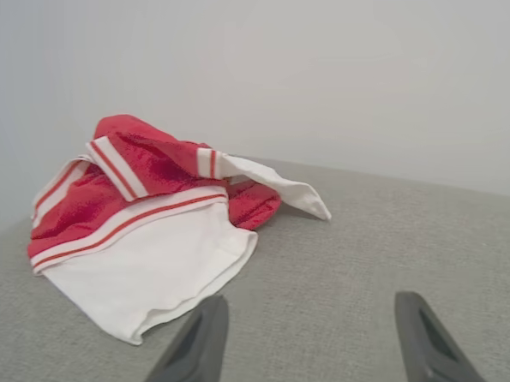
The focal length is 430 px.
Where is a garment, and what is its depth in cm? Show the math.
Location: (147, 223)
Edges: (89, 317), (228, 154)
Apparent size = sqrt((228 - 89)^2 + (317 - 154)^2) = 214 px
Physical size ≈ 15.3 cm
Depth = focal length * physical size / apparent size = 430 * 15.3 / 214 = 30.7 cm
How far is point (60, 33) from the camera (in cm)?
65.8
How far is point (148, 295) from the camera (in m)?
0.304
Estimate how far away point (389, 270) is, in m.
0.335
